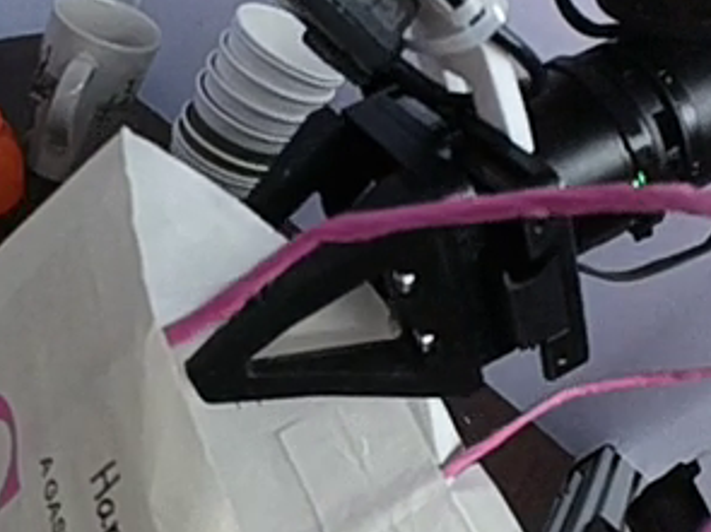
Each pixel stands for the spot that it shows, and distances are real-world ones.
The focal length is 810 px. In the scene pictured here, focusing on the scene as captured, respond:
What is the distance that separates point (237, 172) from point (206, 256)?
377mm

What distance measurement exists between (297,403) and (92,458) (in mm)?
102

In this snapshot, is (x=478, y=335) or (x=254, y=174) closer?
(x=478, y=335)

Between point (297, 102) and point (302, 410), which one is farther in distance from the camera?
point (297, 102)

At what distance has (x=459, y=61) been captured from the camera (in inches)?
8.12

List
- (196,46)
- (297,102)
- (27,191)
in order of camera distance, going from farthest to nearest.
1. (196,46)
2. (27,191)
3. (297,102)

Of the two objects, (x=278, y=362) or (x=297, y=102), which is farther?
(x=297, y=102)

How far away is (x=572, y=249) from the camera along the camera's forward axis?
0.197 m

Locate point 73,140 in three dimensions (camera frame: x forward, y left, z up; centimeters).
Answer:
(60.6, 22.1, 10.0)

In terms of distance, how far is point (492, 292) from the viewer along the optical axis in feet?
0.682

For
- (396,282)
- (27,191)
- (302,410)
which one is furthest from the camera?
(27,191)

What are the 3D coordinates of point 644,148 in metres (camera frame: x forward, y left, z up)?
(0.220, -0.083, 0.033)

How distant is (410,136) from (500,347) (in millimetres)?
62

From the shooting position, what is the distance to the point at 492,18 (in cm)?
19.6

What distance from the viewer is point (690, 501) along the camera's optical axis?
1.622ft

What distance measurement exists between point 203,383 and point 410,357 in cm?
5.6

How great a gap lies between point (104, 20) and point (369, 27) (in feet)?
1.646

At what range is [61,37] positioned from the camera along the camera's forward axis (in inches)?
22.02

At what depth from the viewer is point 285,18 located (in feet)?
1.836

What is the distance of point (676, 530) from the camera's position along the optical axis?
1.614ft

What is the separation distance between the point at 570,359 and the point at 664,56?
94 millimetres

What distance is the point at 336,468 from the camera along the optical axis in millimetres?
221

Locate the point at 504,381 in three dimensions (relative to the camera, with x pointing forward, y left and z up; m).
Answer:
(0.749, -0.141, -0.108)
